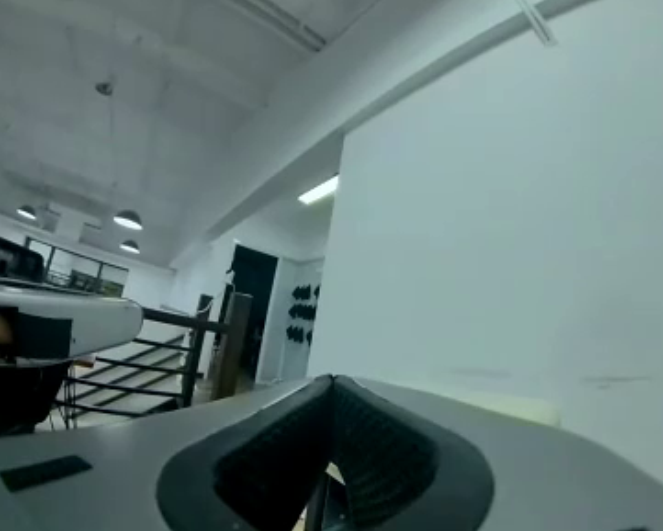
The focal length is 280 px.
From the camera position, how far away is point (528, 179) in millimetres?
610

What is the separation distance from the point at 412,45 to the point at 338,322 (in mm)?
1292

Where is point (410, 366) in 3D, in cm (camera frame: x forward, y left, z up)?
(77.1, -22.7, -29.5)

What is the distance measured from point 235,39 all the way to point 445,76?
84.62 inches

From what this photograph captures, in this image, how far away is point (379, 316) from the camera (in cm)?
90.9

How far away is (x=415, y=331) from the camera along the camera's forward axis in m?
0.79

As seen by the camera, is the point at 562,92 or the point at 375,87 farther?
the point at 375,87

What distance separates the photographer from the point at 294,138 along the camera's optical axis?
1.78 meters

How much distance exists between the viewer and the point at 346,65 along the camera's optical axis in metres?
1.50

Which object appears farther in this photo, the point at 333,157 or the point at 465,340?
the point at 333,157

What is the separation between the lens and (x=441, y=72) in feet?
3.07

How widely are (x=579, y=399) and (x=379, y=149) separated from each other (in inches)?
43.14

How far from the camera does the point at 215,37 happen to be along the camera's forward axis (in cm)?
195.9

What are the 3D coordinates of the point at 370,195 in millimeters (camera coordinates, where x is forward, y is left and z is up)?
(1106, -158, 286)

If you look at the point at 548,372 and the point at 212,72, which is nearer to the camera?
the point at 548,372

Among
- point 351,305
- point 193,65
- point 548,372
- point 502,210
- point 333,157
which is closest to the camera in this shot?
point 548,372

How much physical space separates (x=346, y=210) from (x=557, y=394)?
0.99 metres

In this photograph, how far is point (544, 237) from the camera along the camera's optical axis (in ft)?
1.82

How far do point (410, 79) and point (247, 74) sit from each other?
215.7 cm

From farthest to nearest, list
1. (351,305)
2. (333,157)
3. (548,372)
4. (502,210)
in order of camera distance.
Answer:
1. (333,157)
2. (351,305)
3. (502,210)
4. (548,372)

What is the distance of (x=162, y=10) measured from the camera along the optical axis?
1.62m

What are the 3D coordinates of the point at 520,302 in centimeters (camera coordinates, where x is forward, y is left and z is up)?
(57.4, -44.0, -9.2)

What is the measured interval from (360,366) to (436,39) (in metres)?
1.35
